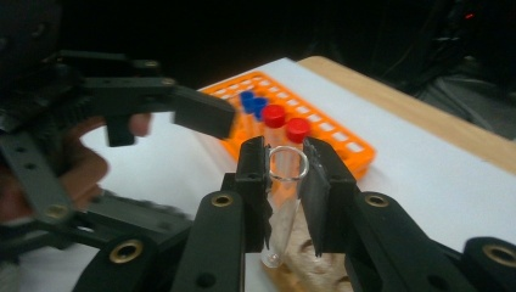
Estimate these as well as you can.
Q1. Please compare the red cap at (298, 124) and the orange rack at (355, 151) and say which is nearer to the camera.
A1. The red cap, I think.

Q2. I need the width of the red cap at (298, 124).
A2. 0.02 m or so.

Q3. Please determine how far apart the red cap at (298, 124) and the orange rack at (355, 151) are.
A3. It comes to 0.11 m.

